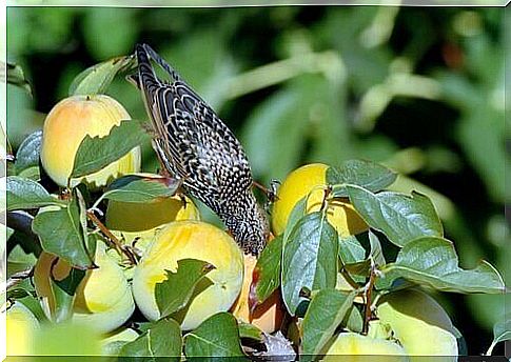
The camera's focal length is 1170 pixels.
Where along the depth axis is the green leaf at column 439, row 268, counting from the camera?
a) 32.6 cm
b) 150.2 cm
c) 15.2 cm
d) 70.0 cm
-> d) 70.0 cm
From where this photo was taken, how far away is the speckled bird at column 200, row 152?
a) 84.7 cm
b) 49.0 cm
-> a) 84.7 cm
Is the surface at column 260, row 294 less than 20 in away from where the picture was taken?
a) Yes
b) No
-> b) No
